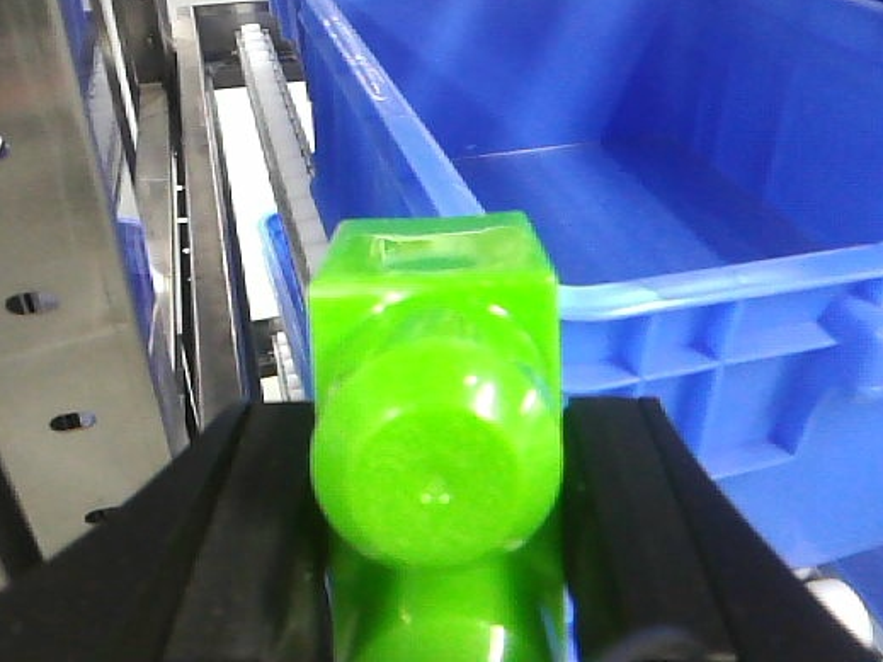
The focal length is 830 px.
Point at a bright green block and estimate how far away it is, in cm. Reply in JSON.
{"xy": [432, 312], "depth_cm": 9.4}
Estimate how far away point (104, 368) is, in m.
0.248
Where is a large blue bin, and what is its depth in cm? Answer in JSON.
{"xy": [742, 147], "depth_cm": 60.7}
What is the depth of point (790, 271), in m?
0.251
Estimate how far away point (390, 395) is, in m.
0.084
